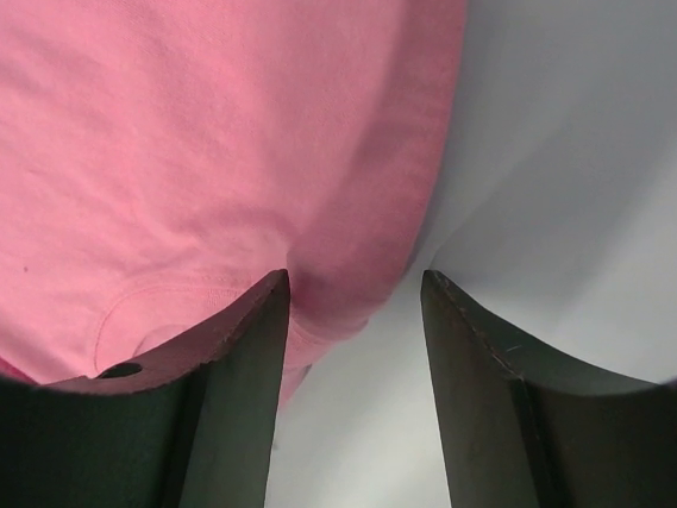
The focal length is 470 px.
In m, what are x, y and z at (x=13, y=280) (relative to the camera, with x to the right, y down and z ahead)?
(-0.149, 0.012, 0.216)

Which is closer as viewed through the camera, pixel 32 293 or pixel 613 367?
pixel 613 367

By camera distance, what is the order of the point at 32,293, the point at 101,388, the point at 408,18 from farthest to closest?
the point at 32,293 → the point at 408,18 → the point at 101,388

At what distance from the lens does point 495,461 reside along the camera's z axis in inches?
2.82

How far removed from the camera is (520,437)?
2.36 inches

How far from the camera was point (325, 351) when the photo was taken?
170 millimetres

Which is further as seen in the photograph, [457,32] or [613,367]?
[613,367]

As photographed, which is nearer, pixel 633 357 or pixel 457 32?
pixel 457 32

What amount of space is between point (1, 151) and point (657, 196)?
218mm

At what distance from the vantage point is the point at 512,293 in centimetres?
13.7

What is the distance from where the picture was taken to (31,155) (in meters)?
0.175

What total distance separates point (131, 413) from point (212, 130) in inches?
4.14

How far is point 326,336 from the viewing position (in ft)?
0.541

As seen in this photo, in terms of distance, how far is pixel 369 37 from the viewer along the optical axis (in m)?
0.114

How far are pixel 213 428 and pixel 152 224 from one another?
11.0 cm

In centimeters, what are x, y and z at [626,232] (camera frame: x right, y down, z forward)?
(7.5, -0.6, 11.8)

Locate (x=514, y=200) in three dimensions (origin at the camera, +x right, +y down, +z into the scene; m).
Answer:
(0.048, -0.014, 0.124)

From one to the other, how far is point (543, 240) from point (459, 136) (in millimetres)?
37

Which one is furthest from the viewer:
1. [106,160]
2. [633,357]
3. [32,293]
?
[32,293]

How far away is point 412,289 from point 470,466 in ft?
0.223

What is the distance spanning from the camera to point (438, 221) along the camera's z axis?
0.442ft

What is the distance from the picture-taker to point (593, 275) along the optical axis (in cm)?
12.7
